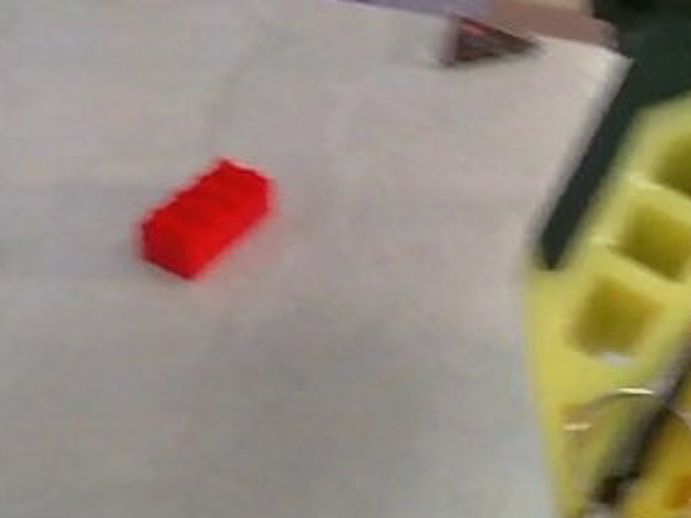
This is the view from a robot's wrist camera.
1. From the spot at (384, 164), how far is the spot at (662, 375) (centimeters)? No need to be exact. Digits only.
39
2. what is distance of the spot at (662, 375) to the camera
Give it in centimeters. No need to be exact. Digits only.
13
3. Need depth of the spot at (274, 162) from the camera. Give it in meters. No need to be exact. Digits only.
0.50
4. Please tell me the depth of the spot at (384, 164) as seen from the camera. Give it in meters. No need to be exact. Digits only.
0.51
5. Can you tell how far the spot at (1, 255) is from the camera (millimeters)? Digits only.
435
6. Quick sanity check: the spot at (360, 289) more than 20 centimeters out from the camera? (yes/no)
Yes
